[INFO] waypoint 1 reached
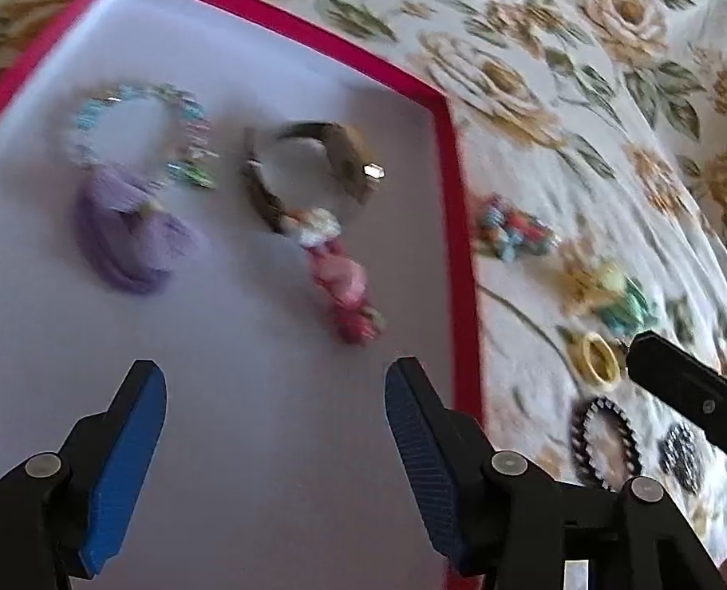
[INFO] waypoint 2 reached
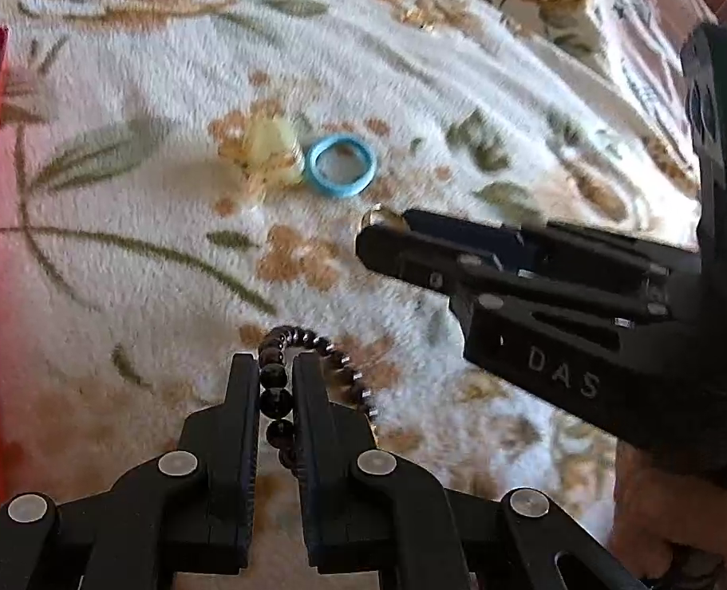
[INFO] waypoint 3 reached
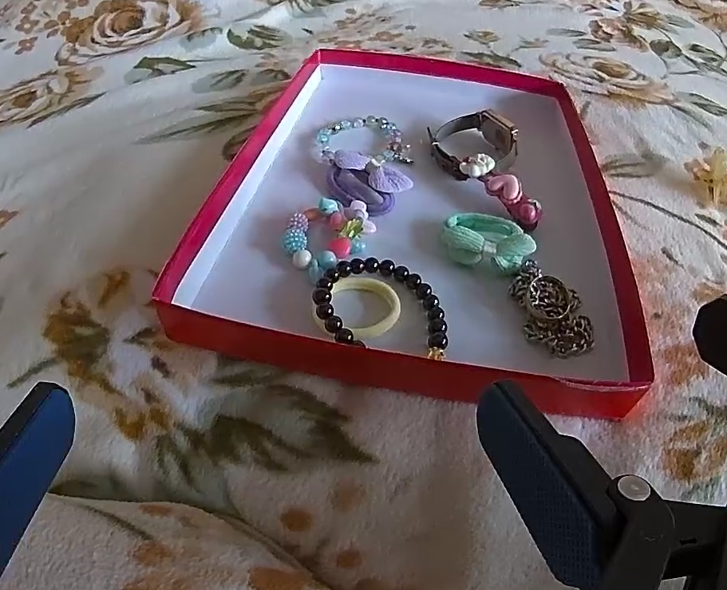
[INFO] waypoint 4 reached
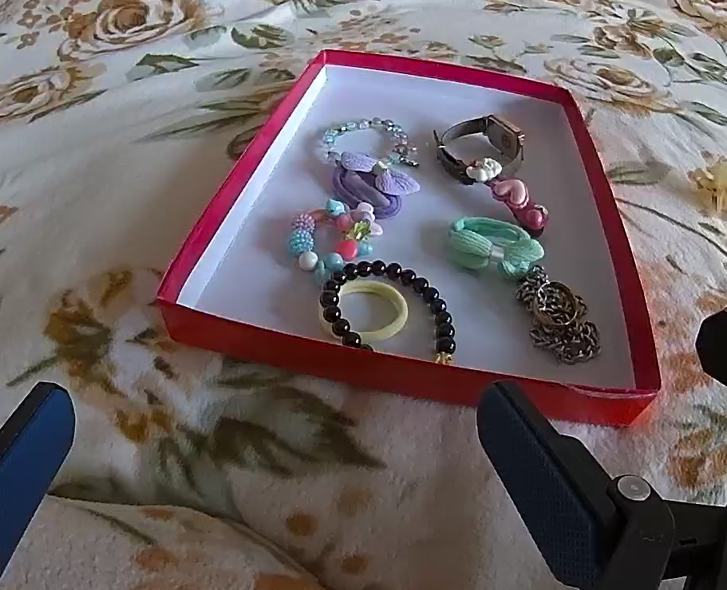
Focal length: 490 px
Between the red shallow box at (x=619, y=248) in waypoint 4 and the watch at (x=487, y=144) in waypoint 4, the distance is 134 mm.
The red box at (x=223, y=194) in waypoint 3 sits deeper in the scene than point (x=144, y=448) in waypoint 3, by 49 mm.
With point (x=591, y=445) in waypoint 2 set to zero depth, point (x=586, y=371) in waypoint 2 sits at -113 mm.
